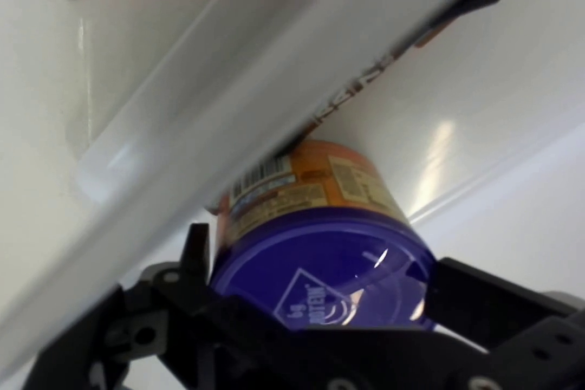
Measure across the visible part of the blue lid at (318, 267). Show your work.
Physical span ≈ 7.8 cm
Edges: (216, 269), (431, 266)
Span in the image = √((431 − 216)² + (269 − 266)²) = 215 px
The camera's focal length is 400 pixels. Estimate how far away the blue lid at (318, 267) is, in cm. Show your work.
Distance = focal length × physical span / span in the image = 400 × 7.8 / 215 = 14.5 cm
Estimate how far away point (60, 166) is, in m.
0.209
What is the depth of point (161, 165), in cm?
20.6
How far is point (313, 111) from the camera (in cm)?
18.6
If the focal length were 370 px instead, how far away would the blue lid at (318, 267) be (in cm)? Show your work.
Distance = focal length × physical span / span in the image = 370 × 7.8 / 215 = 13.4 cm
